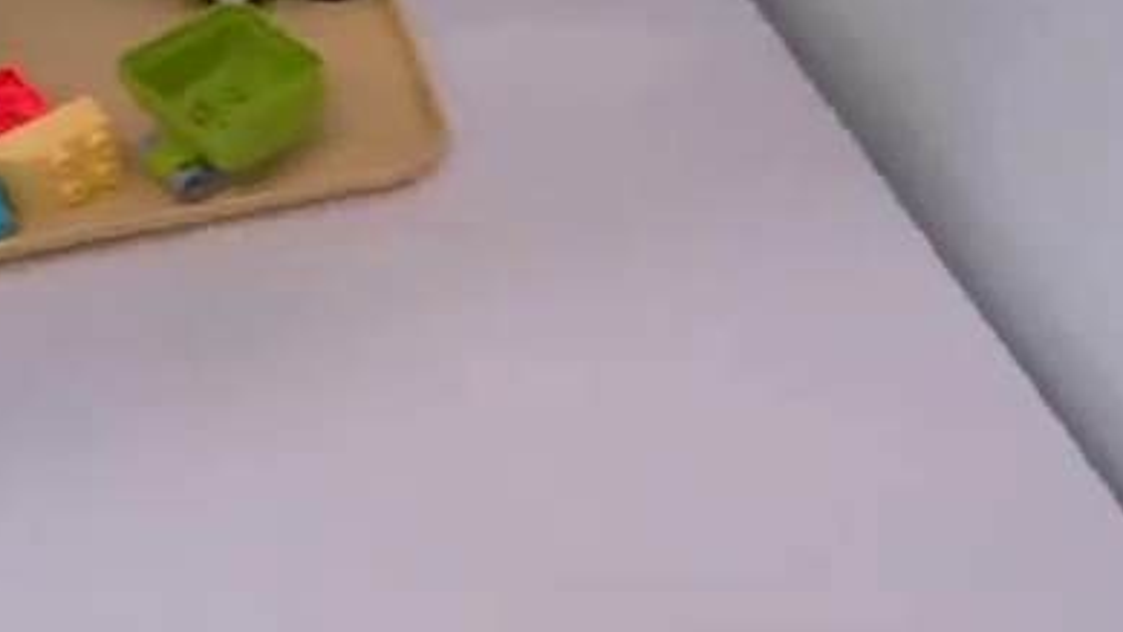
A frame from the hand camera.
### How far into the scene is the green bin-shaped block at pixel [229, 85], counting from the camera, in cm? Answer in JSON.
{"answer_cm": 48.3}

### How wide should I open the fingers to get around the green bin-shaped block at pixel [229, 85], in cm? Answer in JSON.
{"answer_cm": 6.9}

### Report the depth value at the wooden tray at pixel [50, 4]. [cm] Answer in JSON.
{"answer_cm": 55.5}

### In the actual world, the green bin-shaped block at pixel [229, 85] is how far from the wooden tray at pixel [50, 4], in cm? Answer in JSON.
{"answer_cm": 14.0}

